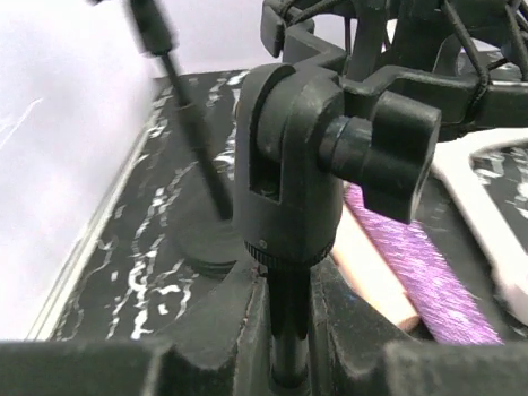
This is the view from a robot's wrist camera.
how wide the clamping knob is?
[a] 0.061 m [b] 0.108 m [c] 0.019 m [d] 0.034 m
c
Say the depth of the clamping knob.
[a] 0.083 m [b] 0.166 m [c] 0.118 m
a
